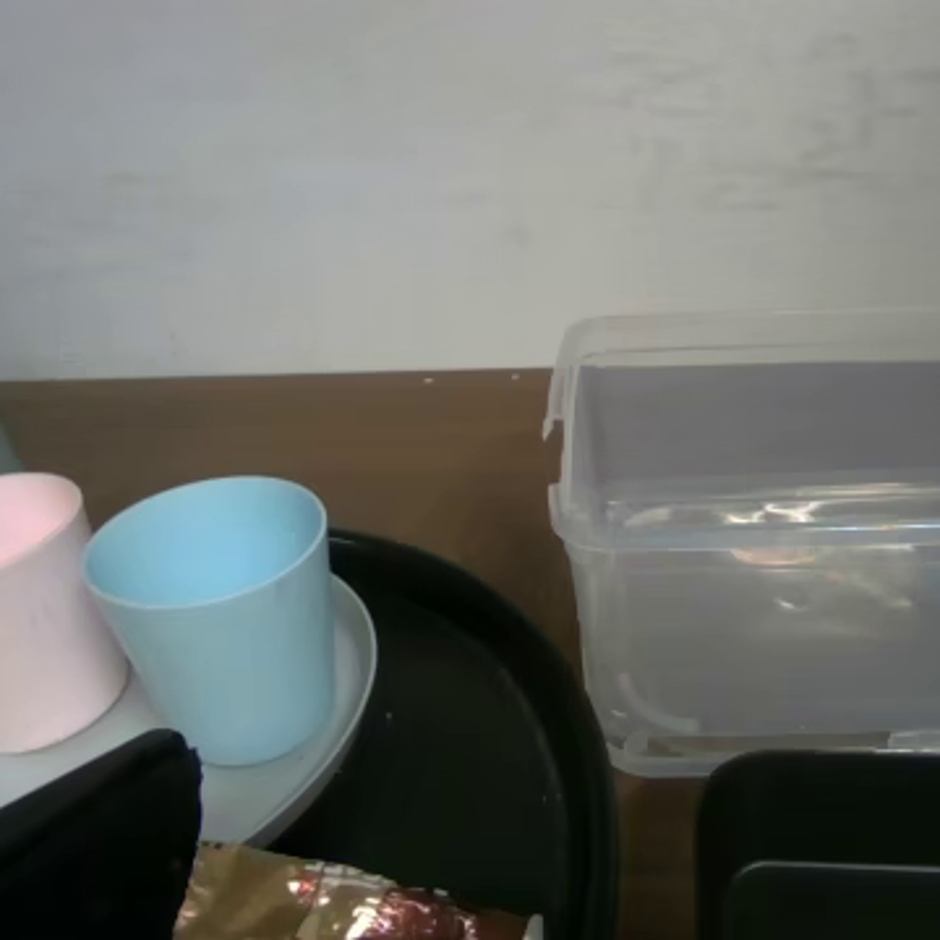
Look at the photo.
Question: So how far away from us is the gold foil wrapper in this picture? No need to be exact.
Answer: about 239 mm

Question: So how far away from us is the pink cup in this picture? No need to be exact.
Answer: about 275 mm

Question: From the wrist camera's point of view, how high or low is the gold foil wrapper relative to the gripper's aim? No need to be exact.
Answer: down 139 mm

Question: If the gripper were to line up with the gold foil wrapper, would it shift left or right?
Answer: left

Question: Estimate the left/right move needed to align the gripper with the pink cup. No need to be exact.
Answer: left 193 mm

